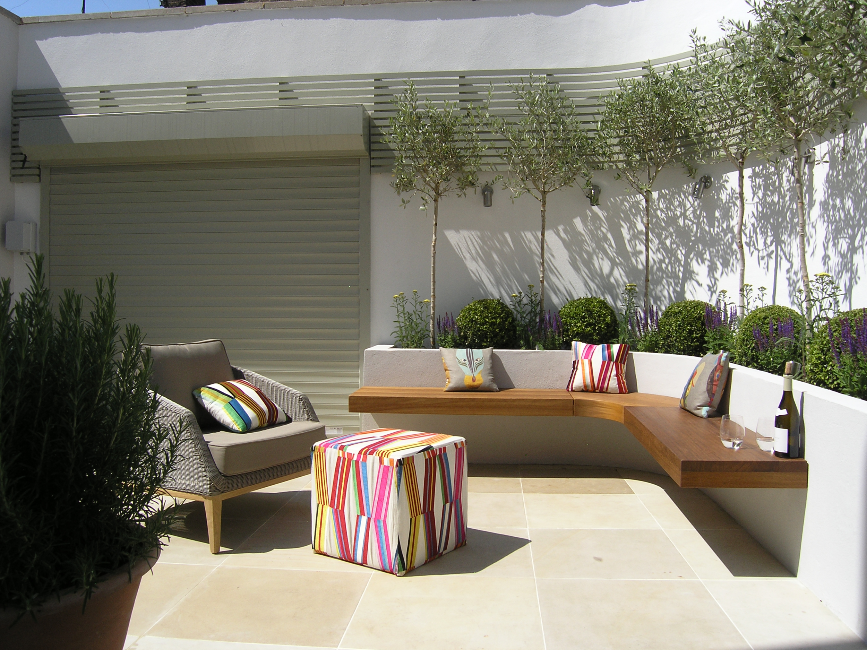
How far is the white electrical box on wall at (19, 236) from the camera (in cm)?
607.0
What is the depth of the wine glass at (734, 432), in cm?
289.3
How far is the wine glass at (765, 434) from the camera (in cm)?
287.1
